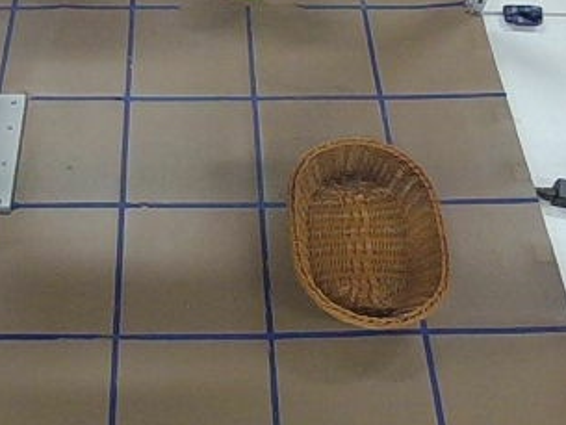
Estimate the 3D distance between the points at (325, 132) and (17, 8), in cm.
69.0
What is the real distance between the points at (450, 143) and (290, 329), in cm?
47.8
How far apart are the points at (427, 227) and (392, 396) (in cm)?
27.5
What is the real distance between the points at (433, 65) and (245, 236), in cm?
54.3
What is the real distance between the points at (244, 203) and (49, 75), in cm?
47.0
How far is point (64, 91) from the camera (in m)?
1.31
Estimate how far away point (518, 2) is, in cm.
153.1
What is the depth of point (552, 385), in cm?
102.0
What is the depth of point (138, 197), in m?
1.19
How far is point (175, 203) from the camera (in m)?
1.18
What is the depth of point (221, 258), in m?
1.13
